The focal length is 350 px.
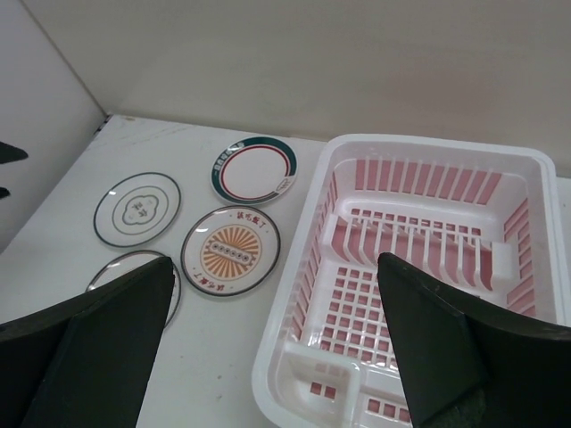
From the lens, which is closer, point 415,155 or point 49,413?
point 49,413

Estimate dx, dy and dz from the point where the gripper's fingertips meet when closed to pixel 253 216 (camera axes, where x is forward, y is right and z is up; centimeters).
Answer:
(49.9, -5.6, 1.9)

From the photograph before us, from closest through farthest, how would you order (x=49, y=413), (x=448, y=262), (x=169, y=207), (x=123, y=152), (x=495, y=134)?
(x=49, y=413) → (x=448, y=262) → (x=495, y=134) → (x=169, y=207) → (x=123, y=152)

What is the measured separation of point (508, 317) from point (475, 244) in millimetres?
509

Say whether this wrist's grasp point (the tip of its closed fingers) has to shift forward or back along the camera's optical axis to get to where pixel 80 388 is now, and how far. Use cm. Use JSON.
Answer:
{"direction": "back", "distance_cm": 6.7}

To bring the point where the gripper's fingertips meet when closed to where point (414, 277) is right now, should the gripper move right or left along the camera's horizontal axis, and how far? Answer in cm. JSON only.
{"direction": "right", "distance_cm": 4.5}

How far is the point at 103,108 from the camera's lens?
2.973ft

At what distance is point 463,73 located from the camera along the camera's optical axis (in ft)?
1.762

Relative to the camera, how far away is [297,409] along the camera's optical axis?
363 millimetres

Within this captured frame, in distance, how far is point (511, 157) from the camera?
493 mm

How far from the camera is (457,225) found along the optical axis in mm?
583

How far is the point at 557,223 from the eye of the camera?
42.4cm

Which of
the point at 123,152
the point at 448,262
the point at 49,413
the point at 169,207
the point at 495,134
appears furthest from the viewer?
the point at 123,152

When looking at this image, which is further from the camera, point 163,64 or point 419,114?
point 163,64

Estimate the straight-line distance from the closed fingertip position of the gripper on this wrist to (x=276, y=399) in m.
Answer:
0.272

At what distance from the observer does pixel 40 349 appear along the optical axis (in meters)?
0.069

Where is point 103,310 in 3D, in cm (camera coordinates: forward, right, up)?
(9.3, -4.9, -2.5)

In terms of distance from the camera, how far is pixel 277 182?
690mm

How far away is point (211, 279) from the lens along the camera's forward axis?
59.3 centimetres

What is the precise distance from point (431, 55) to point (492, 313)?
1.796 feet

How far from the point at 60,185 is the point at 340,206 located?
24.57 inches

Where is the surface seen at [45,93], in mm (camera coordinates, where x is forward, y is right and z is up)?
(779, -540, 275)

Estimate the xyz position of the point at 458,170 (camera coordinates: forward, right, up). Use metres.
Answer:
(0.540, 0.263, 0.070)

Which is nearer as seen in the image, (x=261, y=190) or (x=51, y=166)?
(x=261, y=190)

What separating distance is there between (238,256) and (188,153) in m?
0.296

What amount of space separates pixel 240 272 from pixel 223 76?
1.265 feet

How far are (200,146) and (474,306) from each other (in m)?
0.759
